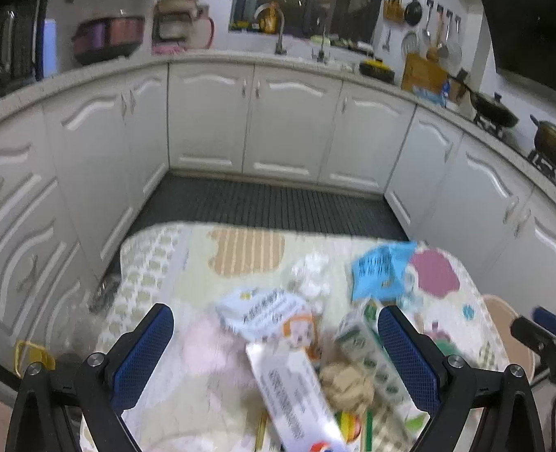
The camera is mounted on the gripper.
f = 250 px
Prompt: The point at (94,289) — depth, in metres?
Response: 0.695m

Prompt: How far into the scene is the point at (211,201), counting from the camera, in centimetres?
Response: 130.4cm

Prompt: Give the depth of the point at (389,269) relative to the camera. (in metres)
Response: 0.297m

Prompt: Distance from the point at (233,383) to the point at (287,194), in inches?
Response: 51.4in

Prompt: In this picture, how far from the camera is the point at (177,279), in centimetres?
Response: 29.9cm

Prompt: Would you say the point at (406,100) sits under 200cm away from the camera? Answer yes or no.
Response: Yes

